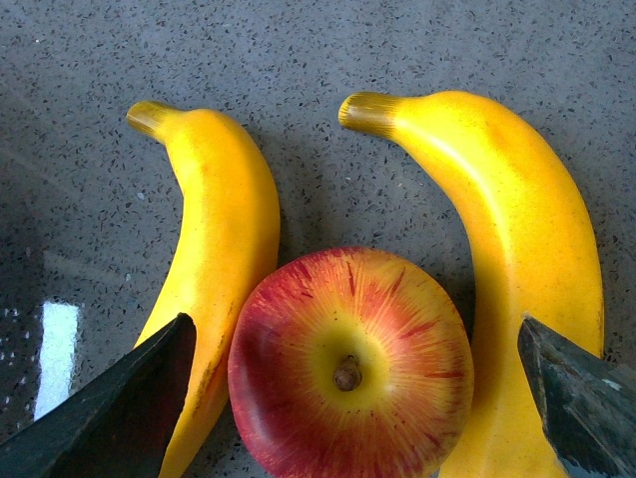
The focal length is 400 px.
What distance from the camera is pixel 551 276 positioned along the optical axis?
13.3 centimetres

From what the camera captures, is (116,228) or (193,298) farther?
(116,228)

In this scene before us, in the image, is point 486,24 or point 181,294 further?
point 486,24

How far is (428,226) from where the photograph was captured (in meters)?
0.18

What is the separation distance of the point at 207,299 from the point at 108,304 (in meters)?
0.07

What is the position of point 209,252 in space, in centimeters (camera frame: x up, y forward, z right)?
(-0.5, 13.7, -3.7)

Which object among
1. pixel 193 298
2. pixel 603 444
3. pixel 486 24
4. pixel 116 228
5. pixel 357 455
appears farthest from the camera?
pixel 486 24

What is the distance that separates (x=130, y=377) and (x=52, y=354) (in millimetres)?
124

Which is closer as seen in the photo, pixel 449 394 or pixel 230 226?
pixel 449 394

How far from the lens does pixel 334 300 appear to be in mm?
106

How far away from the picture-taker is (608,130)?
0.19 metres

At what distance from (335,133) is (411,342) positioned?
0.12 m

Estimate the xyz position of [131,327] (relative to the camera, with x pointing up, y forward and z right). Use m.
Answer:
(-0.038, 0.169, -0.080)

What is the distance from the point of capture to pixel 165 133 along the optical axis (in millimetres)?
174

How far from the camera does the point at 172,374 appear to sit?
8.6 centimetres

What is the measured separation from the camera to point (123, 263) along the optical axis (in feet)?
0.58

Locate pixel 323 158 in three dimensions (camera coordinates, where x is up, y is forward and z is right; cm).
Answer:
(3.8, 18.8, 0.3)

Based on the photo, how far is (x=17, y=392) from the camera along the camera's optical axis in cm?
16.4

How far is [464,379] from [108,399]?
83 mm

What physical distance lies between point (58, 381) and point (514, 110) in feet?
0.79

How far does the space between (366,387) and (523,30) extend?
20.3 centimetres

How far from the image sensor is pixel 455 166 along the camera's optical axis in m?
0.16

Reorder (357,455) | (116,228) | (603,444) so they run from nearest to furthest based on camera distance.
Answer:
(603,444), (357,455), (116,228)
